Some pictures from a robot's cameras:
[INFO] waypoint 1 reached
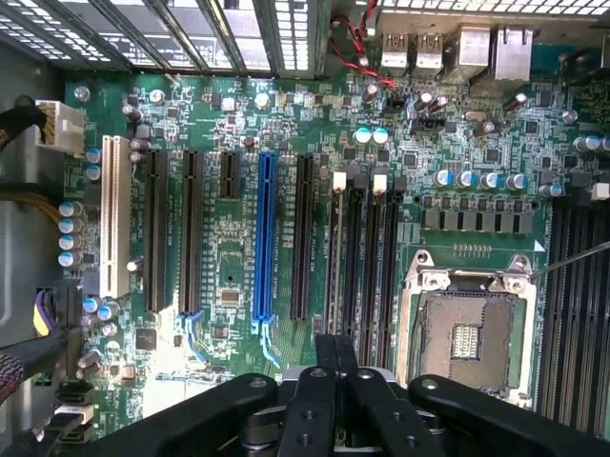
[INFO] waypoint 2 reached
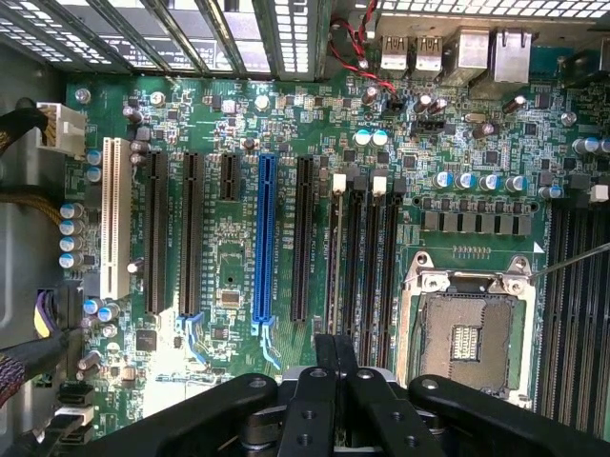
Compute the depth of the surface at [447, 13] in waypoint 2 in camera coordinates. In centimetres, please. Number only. 16.9
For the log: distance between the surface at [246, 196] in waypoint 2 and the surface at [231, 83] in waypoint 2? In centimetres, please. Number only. 6.3
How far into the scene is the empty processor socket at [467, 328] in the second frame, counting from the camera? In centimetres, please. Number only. 21.2
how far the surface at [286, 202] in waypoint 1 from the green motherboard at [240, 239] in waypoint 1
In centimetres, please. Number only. 3.4
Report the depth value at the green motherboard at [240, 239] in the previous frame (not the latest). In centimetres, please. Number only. 21.2
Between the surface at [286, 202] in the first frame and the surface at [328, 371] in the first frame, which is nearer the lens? surface at [328, 371] in the first frame
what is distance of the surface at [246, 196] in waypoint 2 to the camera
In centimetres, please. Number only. 21.1
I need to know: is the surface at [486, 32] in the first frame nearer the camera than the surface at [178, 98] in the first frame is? Yes
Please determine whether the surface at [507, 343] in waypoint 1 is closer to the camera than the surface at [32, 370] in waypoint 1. No
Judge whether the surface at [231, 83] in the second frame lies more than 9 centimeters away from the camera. Yes
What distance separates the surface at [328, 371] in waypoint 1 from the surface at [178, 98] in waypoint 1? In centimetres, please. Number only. 16.9
